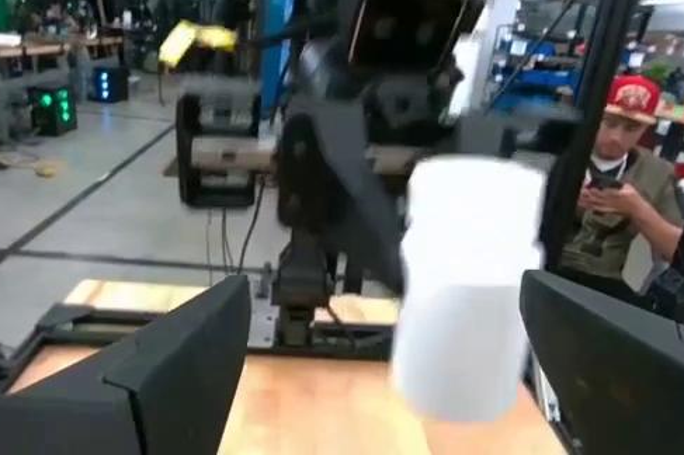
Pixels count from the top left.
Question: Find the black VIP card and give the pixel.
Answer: I can't answer that: there isn't a black VIP card in the photo.

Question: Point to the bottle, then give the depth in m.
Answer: (467, 287), 0.12 m

